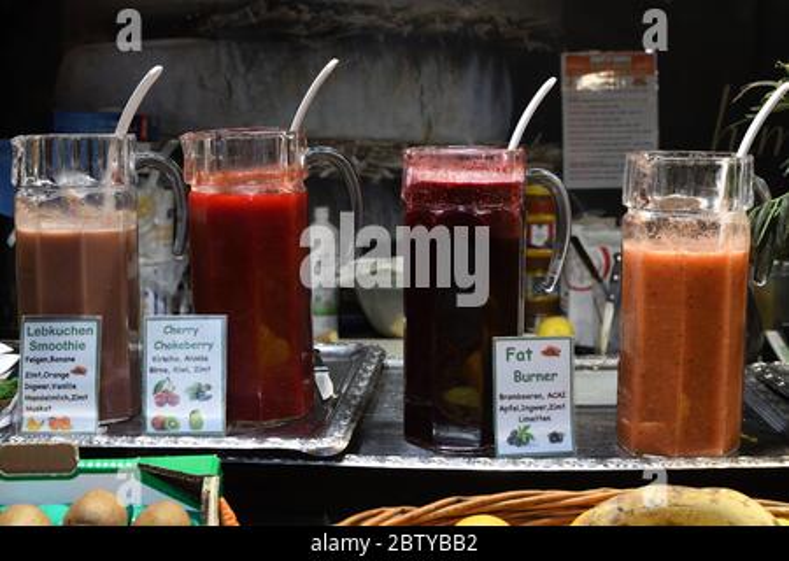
A straight line from the brown smoothie pitcher at (86, 244) to the red juice pitcher at (442, 307) would be 0.3 metres long.
End to end, the white label card at (533, 395) spans about 0.1 metres.
Along the camera's viewing axis, the brown smoothie pitcher at (86, 244) is 1.4 metres out.
In camera coordinates, the label card with text at (184, 374) has a depth of 1.4 metres.
The red juice pitcher at (442, 307) sits 1.4 metres from the camera.
distance from the label card with text at (184, 374) to the white label card at (533, 395) is roughly 0.3 metres
Side to side, the width of the glass pitcher at (684, 302) is about 0.1 metres.
